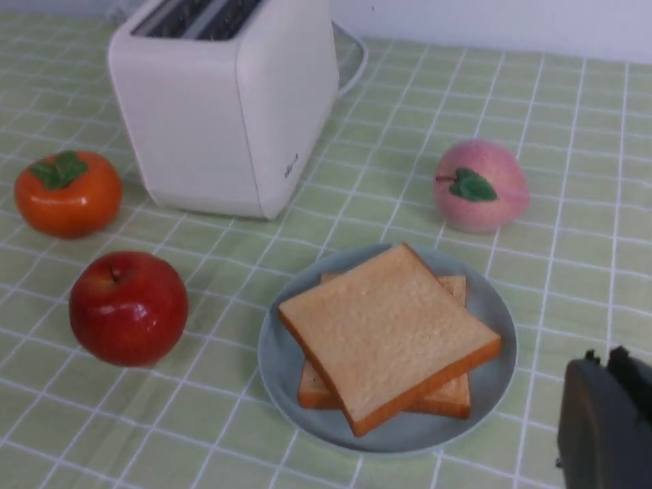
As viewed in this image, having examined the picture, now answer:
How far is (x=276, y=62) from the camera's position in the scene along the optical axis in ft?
1.642

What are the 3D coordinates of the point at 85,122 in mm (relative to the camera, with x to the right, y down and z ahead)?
(-283, -144, 753)

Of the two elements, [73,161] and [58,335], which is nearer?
[58,335]

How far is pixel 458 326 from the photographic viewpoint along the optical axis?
418 mm

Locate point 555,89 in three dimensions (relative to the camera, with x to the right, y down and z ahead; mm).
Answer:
(261, -177, 693)

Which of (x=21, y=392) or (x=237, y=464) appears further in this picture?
(x=21, y=392)

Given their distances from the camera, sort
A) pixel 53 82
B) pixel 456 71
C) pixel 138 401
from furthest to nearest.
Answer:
1. pixel 53 82
2. pixel 456 71
3. pixel 138 401

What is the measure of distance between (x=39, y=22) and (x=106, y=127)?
0.382 metres

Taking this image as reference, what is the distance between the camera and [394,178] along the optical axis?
607mm

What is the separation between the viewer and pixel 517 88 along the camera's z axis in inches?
27.64

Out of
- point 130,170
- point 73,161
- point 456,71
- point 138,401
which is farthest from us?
point 456,71

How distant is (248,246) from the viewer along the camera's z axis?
56.1 centimetres

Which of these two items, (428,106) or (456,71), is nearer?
(428,106)

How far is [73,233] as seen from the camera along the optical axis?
57.6 centimetres

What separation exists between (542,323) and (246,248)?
10.32 inches

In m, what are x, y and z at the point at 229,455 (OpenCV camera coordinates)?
(-0.063, 0.139, 0.410)

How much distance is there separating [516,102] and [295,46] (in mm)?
280

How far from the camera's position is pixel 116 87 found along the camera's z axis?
49.8cm

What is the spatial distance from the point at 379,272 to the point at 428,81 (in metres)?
0.356

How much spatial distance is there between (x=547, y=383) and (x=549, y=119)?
0.338 meters

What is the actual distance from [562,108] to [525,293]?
0.921 feet

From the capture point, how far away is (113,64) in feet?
1.611

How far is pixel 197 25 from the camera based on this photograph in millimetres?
529
